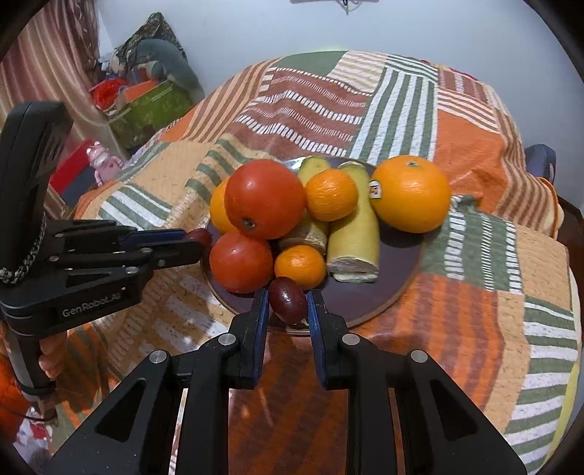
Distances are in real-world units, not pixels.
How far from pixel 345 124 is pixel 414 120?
0.10 metres

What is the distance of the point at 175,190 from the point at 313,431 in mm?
314

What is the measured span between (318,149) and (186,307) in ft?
0.77

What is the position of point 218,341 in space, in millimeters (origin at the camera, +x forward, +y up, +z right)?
(75, -37, -25)

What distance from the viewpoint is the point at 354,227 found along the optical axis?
0.485ft

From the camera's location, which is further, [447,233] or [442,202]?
[447,233]

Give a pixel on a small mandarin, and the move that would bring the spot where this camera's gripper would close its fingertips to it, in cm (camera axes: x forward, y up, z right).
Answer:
(300,266), offset (1.4, 2.1, 0.9)

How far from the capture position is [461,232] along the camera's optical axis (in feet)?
0.49

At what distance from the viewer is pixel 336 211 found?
0.14m

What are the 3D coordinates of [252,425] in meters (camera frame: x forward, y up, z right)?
(0.106, -0.115, -0.020)

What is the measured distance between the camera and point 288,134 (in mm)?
271

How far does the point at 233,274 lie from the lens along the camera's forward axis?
5.66 inches

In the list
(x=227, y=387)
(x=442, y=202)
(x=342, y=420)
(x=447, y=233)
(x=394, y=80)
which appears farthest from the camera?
(x=394, y=80)

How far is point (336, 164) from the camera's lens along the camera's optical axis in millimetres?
223

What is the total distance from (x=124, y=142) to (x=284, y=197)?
1.66 m

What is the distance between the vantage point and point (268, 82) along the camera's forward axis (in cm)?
32.1

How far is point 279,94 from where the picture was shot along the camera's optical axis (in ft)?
0.99

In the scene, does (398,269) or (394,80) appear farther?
(394,80)
